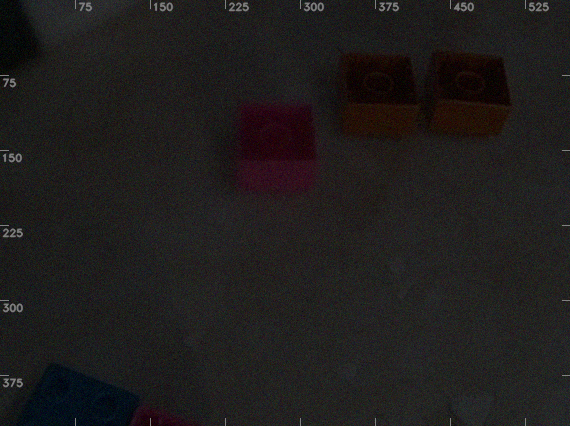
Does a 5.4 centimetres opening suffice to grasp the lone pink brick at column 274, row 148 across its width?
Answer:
Yes
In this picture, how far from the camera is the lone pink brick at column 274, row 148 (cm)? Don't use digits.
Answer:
Twenty-nine centimetres
